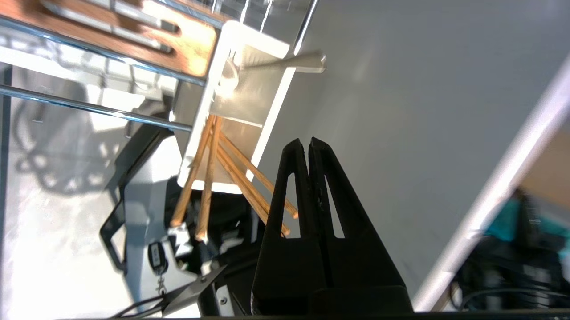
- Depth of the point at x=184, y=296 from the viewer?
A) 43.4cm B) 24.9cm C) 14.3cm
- A) 43.4cm
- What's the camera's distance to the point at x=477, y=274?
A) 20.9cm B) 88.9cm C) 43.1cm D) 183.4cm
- C) 43.1cm
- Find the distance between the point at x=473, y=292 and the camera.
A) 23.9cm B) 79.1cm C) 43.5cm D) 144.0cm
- C) 43.5cm
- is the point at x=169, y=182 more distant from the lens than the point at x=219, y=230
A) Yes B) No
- B) No
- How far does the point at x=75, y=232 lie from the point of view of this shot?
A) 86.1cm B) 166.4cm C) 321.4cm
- A) 86.1cm
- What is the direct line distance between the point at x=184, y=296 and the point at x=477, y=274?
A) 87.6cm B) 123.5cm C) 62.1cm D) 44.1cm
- D) 44.1cm
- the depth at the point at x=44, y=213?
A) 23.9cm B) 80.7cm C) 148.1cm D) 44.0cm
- B) 80.7cm
